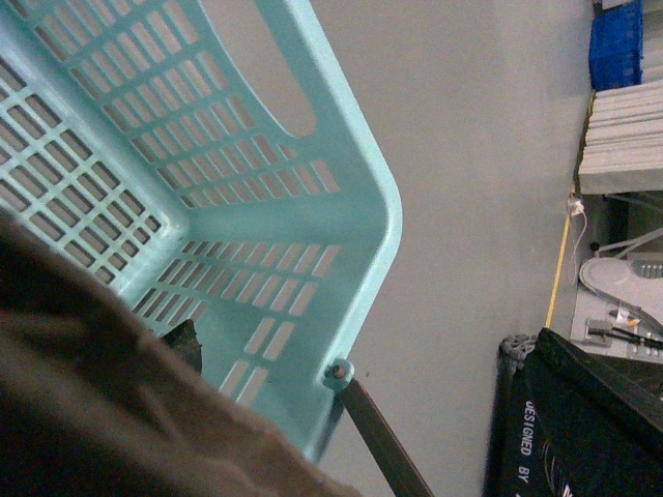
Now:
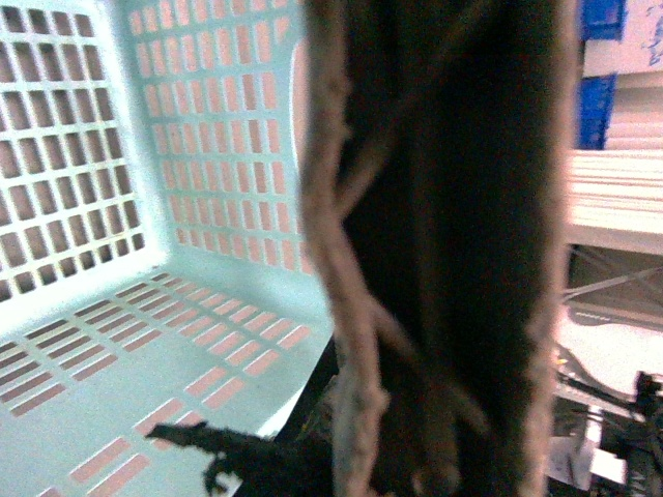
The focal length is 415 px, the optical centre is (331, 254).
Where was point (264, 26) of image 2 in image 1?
out of view
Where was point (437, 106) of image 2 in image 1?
moved
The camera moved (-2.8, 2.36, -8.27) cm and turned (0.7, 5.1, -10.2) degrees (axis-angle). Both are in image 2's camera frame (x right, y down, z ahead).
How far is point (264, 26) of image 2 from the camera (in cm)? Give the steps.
Match in image 1: out of view, so can't triangulate
Estimated depth: about 22.5 cm
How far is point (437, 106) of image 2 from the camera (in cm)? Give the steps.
Match in image 1: it moved, so can't triangulate
Estimated depth: about 6.3 cm
